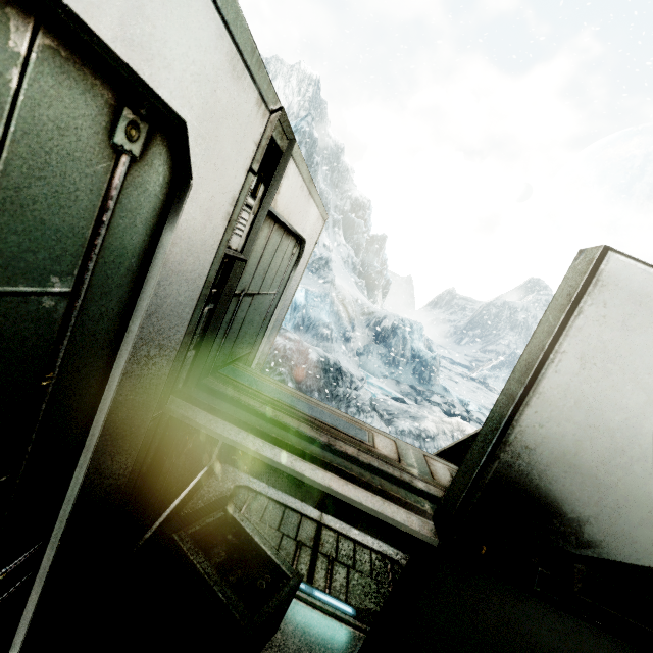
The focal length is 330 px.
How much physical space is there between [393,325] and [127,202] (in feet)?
98.1

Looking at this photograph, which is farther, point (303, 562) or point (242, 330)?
point (303, 562)

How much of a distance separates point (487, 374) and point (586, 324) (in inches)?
2450

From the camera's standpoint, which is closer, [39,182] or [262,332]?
[39,182]

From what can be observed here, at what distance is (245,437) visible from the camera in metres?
1.47

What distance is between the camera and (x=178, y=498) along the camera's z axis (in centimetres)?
245

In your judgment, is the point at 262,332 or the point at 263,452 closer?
the point at 263,452

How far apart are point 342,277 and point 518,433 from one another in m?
35.0

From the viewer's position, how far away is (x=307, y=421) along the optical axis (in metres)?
1.89

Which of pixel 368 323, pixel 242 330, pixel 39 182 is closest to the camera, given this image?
pixel 39 182

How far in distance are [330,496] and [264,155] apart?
3129 mm

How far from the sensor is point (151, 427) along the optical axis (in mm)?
1398

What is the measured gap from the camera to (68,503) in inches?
42.8

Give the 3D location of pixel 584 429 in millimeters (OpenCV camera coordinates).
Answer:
(991, 394, 1256)

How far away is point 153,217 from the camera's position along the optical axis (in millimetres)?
893

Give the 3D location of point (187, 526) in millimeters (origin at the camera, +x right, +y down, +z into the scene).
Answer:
(-854, 1229, 2002)

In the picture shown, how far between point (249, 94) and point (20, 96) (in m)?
0.67

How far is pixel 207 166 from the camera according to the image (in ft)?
3.19

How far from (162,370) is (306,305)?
2165cm

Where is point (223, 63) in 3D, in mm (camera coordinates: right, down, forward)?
(-266, -682, 848)

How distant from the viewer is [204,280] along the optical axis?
127 centimetres

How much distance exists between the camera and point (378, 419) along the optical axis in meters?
13.6

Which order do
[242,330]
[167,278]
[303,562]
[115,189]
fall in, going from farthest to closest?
[303,562]
[242,330]
[167,278]
[115,189]
